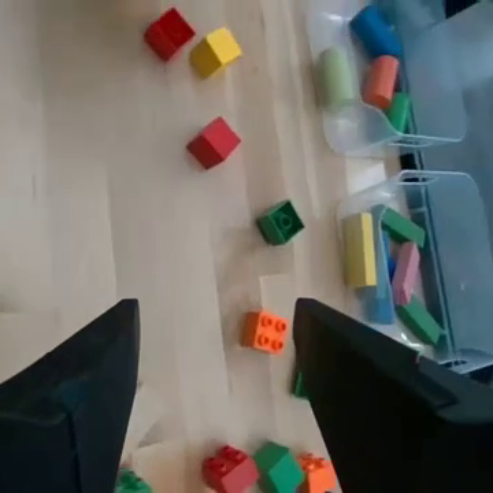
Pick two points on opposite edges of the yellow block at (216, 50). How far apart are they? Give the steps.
Actual size ≈ 4.2 cm
Edge pixels: (194, 65), (233, 39)
Size in the image = √((233 − 194)² + (65 − 39)²) = 47 px
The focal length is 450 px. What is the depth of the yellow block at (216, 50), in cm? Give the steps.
Distance = focal length × actual size / size in the image = 450 × 4.2 / 47 = 40.2 cm
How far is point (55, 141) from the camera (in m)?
0.352
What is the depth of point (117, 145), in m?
0.376
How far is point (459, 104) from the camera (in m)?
0.484
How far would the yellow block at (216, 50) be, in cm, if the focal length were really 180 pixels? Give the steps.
Distance = focal length × actual size / size in the image = 180 × 4.2 / 47 = 16.1 cm
